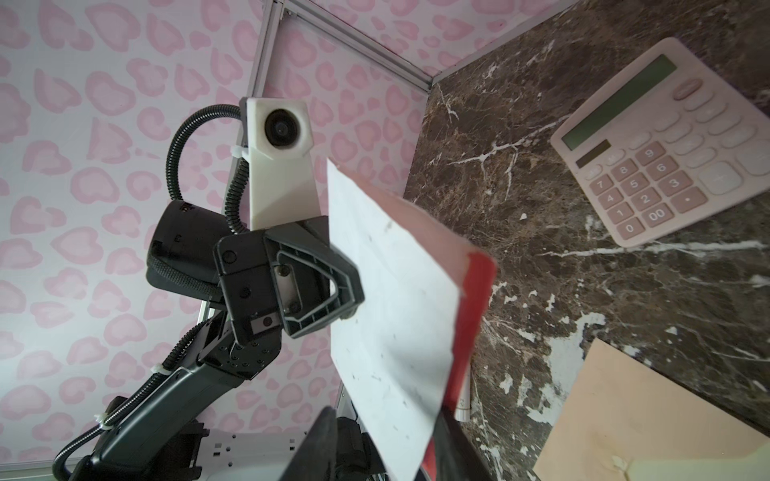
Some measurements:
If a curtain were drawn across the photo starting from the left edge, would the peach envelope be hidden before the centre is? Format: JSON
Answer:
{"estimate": "no"}
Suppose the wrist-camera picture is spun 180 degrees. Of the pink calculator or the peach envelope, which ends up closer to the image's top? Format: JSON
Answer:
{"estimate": "the peach envelope"}
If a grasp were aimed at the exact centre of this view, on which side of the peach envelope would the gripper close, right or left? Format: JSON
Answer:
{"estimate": "left"}
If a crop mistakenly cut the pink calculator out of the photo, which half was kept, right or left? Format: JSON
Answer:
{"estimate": "left"}
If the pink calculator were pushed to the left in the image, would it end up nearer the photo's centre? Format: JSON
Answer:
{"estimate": "yes"}
